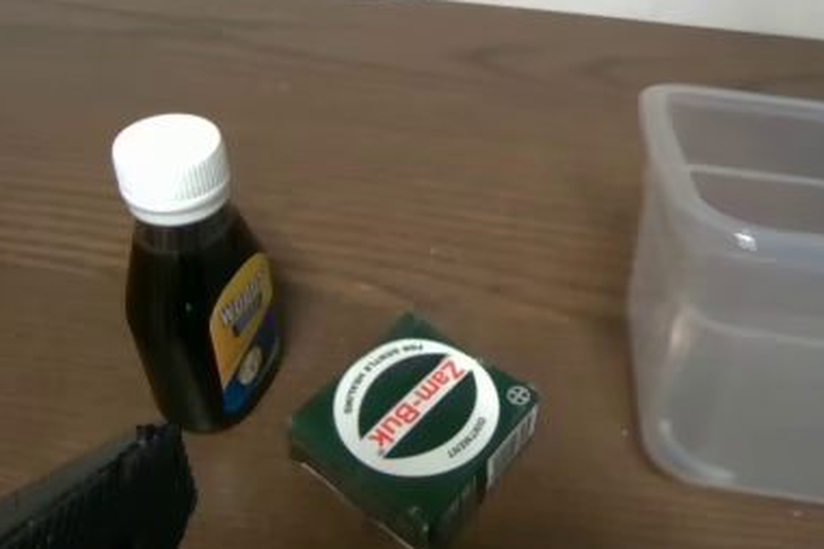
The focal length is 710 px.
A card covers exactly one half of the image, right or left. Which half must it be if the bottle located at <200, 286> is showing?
right
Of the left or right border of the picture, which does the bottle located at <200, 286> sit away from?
right
